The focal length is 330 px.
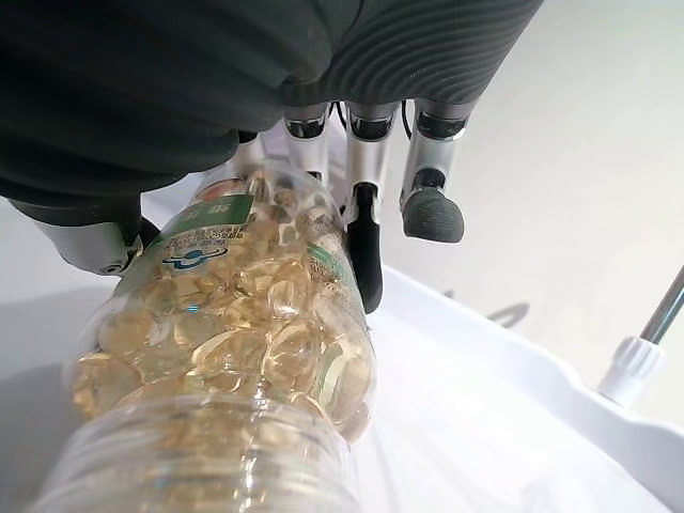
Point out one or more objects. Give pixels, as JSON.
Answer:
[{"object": "capsule bottle", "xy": [230, 353]}]

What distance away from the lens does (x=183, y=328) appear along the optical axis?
0.200 ft
